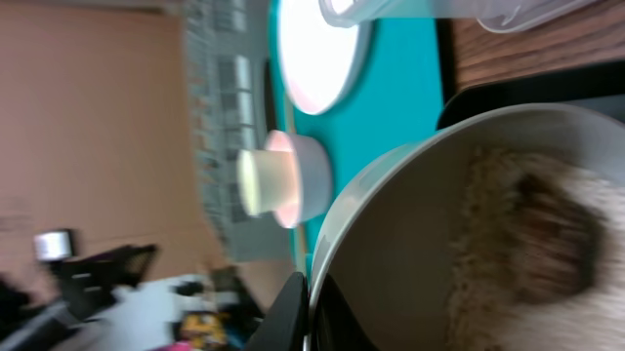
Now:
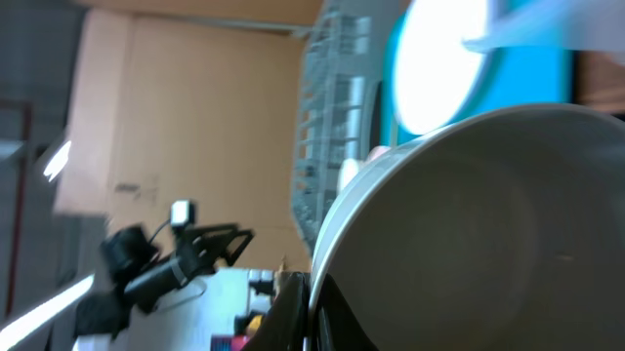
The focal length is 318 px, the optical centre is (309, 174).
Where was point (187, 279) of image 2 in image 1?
[81, 322]
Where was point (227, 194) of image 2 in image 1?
[121, 204]
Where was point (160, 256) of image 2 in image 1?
[34, 306]
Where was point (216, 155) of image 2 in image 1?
[97, 162]
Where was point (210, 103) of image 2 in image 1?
[75, 102]
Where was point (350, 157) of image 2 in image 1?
[248, 145]
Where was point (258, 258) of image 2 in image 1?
[174, 265]
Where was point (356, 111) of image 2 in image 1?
[246, 95]
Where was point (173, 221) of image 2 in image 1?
[48, 257]
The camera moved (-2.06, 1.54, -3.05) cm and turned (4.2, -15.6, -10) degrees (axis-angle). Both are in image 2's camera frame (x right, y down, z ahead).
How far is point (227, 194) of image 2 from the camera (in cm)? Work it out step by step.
In image 1: (121, 204)
Lens distortion: small
With the camera's turn undone = (121, 204) rotated by (-4.2, 15.6, 10) degrees = (219, 200)
Disparity in x = 219 − 227 = -8 px, too small to triangulate
Estimated depth ≈ 103.9 cm
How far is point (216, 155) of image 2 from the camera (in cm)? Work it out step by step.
In image 1: (97, 162)
Lens distortion: small
With the camera's turn undone = (97, 162) rotated by (-4.2, 15.6, 10) degrees = (208, 160)
Disparity in x = 208 − 216 = -8 px, too small to triangulate
Estimated depth ≈ 102.7 cm
